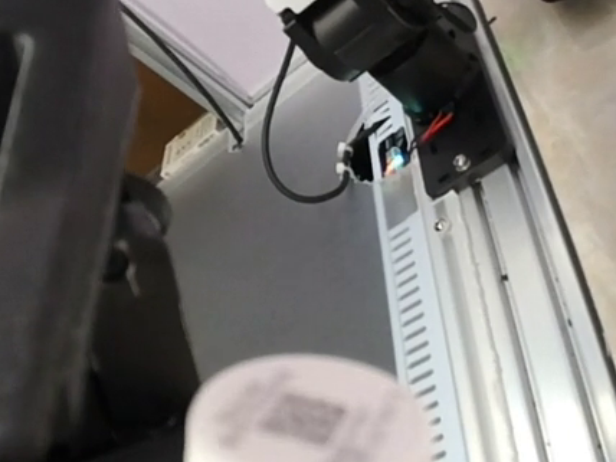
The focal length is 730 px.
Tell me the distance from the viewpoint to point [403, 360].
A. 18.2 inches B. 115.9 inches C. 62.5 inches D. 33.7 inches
A

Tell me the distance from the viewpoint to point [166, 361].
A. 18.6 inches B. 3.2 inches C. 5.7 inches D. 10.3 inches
C

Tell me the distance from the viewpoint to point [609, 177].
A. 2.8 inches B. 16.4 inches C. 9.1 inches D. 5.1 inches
B

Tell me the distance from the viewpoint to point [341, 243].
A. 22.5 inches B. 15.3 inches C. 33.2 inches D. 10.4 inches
A

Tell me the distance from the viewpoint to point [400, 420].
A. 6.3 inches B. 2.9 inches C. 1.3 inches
B

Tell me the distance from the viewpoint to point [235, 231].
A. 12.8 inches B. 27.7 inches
B

